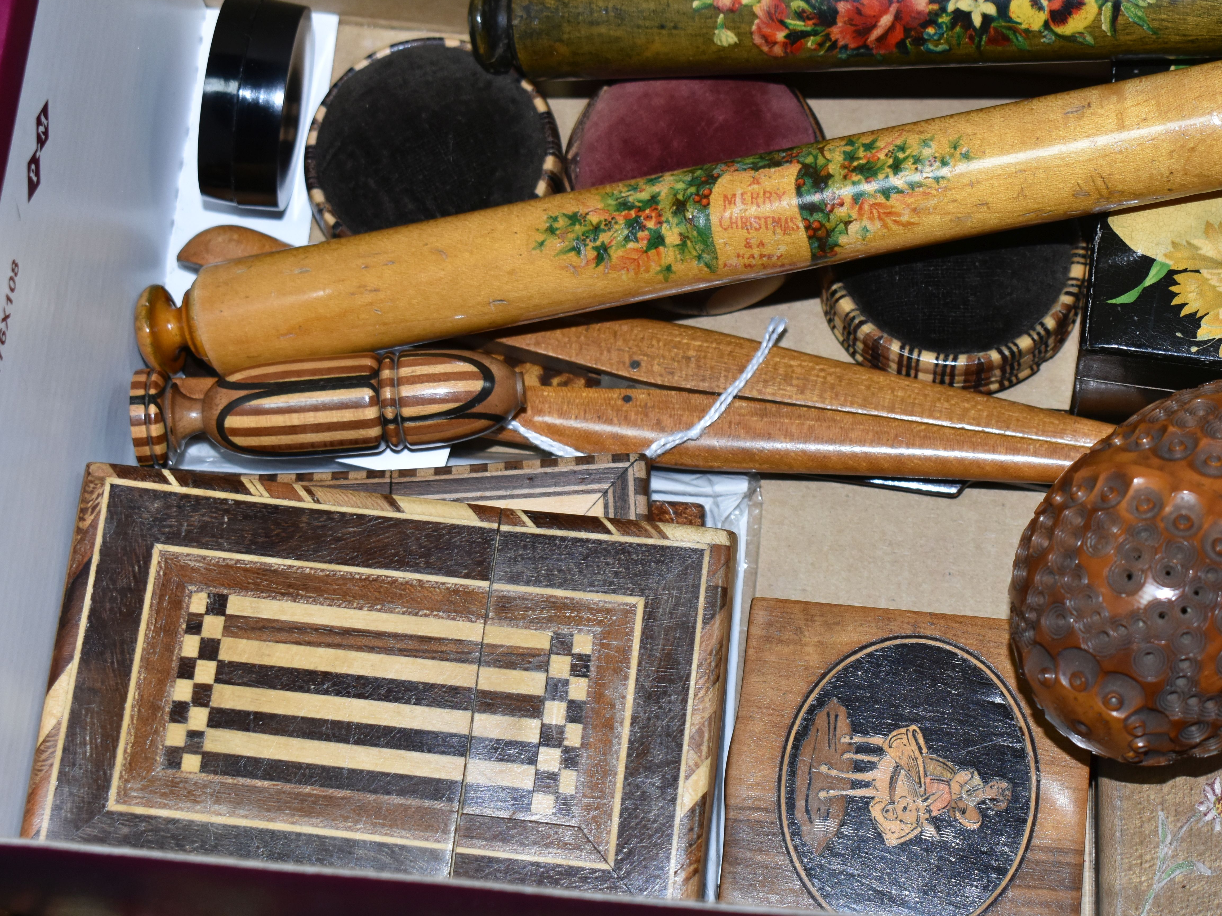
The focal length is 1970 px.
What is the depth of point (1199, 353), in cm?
35.3
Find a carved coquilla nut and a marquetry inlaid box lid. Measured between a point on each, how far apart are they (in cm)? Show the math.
Carved coquilla nut: pixel (1187, 573), depth ≈ 30.1 cm
Marquetry inlaid box lid: pixel (383, 683), depth ≈ 34.6 cm
Gap across the image ≈ 13.4 cm
Depth gap = 34.6 − 30.1 = 4.5 cm
Straight-line distance = √(gap across the image² + depth gap²) = √(13.4² + 4.5²) = 14.1 cm
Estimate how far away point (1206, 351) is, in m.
0.354
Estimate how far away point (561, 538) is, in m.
0.353
